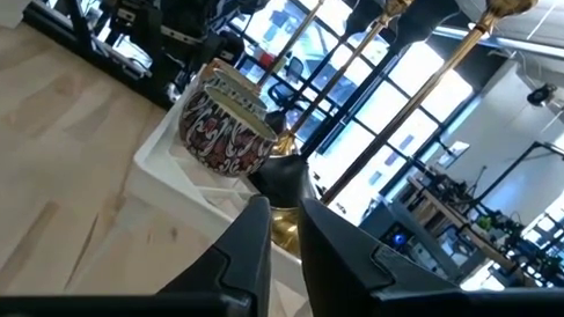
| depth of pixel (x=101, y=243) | 0.325 metres |
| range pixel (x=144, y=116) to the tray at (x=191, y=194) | 0.506 metres |
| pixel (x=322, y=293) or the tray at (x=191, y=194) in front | Pixel (x=322, y=293) |
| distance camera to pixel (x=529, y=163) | 4.169 metres |
